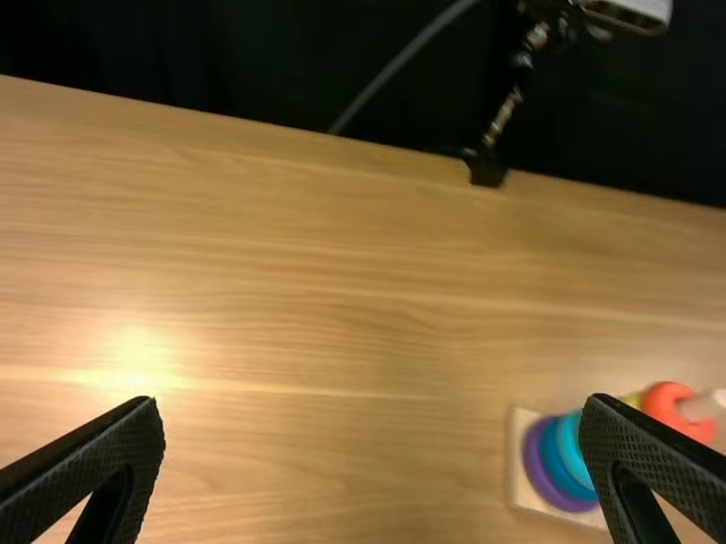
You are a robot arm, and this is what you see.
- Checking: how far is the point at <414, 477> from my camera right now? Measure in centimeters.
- 37 centimeters.
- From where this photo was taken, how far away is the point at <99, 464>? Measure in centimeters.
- 7 centimeters.
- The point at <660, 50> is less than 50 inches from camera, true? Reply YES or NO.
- YES.
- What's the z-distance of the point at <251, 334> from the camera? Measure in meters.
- 0.40 meters.
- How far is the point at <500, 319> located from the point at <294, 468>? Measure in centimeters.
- 27 centimeters.
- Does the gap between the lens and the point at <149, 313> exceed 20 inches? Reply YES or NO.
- NO.
